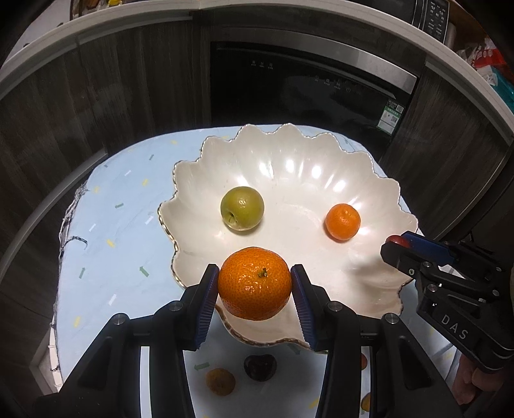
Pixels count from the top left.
Seen from the camera, the dark fruit located at x=259, y=366 lies at a depth of 13 cm.
The physical width of the green fruit located at x=242, y=208 comes out to 5 cm.
Looking at the brownish fruit located at x=220, y=381 and the white scalloped bowl located at x=288, y=167, the one further back is the white scalloped bowl.
The 3D distance between the small orange located at x=343, y=222 and the white scalloped bowl located at x=288, y=167 comes to 12 cm.
From where the picture was taken, the green fruit located at x=242, y=208 is about 20 cm away.
